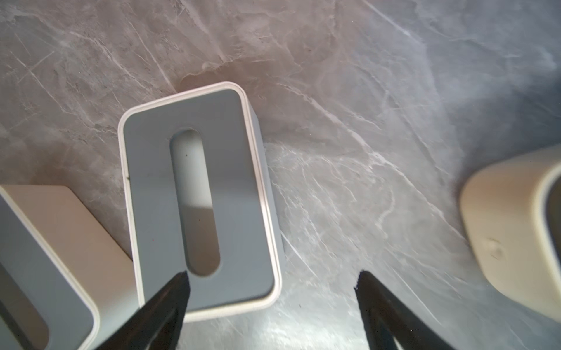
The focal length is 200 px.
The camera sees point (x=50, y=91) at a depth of 0.261 m.
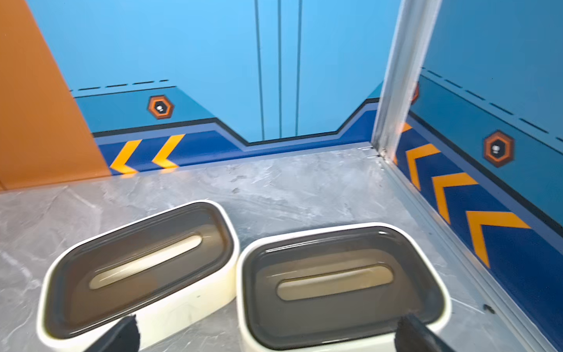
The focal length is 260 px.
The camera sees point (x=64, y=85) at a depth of 0.422 m.
